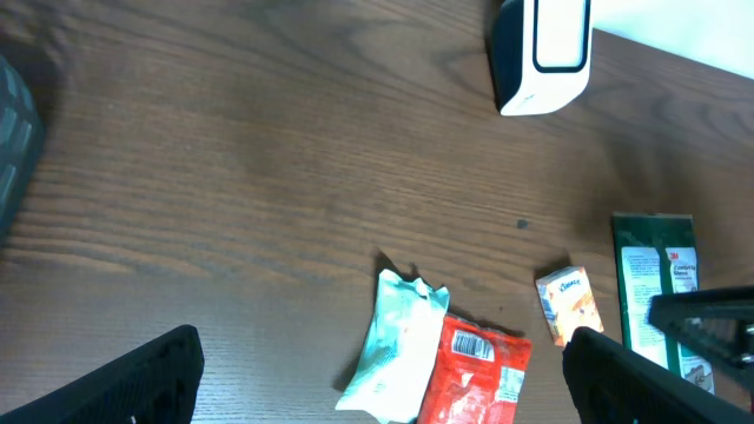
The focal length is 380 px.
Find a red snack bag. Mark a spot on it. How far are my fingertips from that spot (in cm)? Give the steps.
Where the fingertips would meet: pixel (376, 347), depth: about 9.5 cm
Red snack bag: pixel (483, 355), depth: about 36.5 cm
Ahead = object depth - fingertip depth = 36.5 - 9.5 = 27.0 cm
Right of the fingertips: about 10.0 cm
Down from the fingertips: about 10.3 cm
Distance = sqrt(ahead^2 + right^2 + down^2) = sqrt(27.0^2 + 10.0^2 + 10.3^2) = 30.6 cm
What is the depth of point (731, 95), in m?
0.58
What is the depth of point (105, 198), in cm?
30.9
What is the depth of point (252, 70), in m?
0.36
